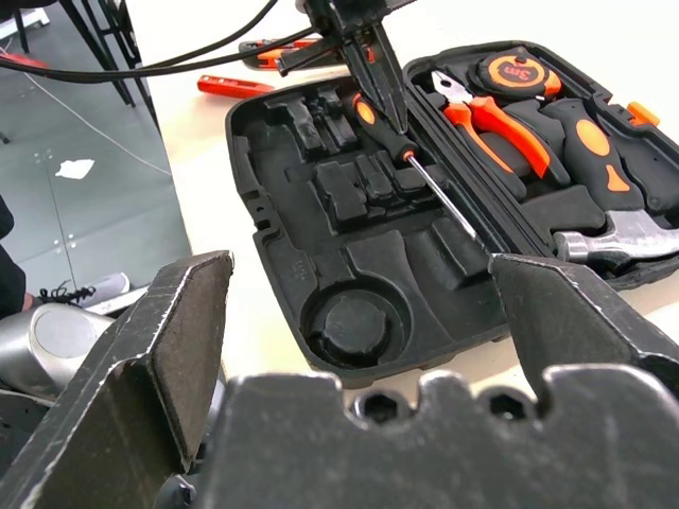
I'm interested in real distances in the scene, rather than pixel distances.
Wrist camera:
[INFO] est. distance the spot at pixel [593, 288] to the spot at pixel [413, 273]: 0.18 m
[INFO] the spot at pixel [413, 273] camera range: 0.25 m
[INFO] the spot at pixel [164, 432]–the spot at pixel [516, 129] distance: 0.30 m
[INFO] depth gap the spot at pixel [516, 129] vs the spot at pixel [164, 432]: 0.23 m
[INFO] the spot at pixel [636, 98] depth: 0.36 m
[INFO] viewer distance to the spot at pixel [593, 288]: 0.07 m
